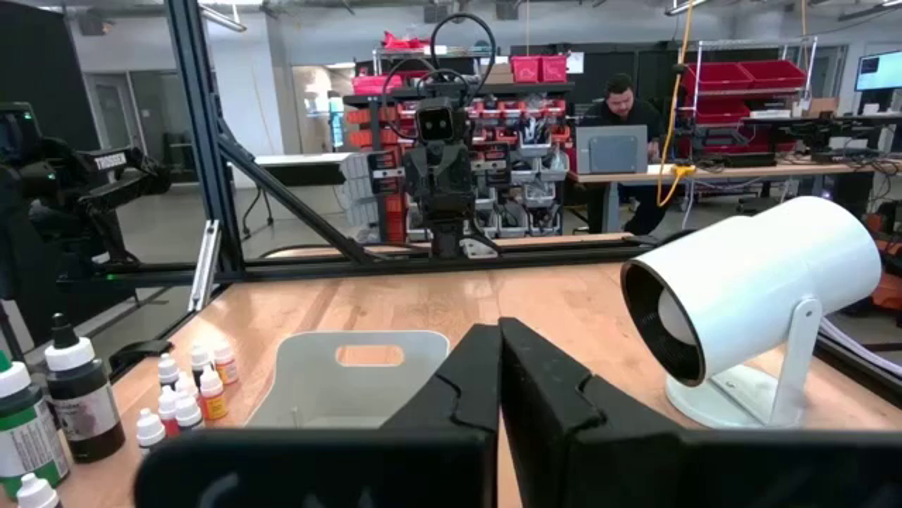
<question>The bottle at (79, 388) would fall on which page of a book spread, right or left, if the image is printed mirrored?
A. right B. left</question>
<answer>A</answer>
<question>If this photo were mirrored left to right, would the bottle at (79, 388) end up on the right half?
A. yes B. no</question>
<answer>A</answer>
